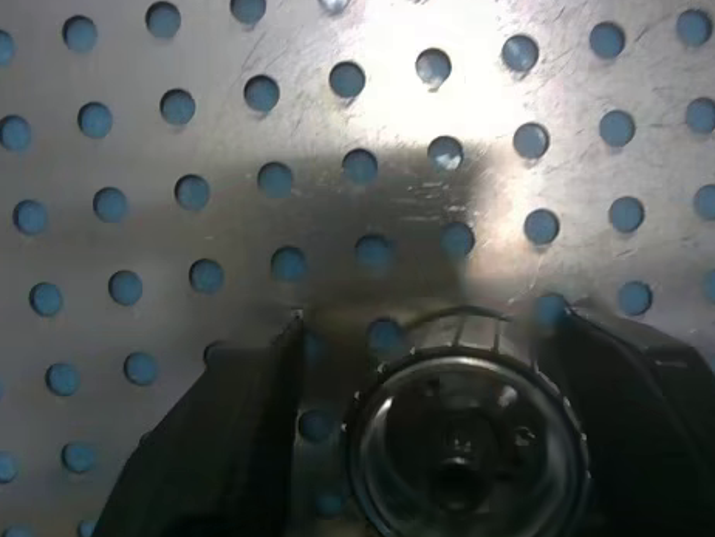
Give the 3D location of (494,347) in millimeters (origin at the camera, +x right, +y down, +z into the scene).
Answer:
(22, 13, 96)

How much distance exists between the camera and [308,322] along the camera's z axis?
0.110 metres

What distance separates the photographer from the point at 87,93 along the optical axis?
0.358ft

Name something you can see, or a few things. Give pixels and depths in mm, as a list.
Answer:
- shiny silver metal roller (466,440): 90 mm

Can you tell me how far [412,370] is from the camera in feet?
0.294

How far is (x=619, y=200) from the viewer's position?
10.7 cm

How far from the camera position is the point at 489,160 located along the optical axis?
4.23 inches

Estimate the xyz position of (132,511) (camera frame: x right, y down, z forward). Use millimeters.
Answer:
(-23, 25, 61)

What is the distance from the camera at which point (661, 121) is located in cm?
10.6

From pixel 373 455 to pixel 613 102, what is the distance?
2.90 inches

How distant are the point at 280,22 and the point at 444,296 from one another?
2.24 inches

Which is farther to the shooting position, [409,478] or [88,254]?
[88,254]

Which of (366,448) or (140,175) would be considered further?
(140,175)

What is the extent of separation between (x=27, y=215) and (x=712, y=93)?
0.126 metres

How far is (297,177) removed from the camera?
0.109 meters

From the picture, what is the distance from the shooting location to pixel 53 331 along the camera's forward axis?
112 millimetres

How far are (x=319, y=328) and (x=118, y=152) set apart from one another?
48 millimetres
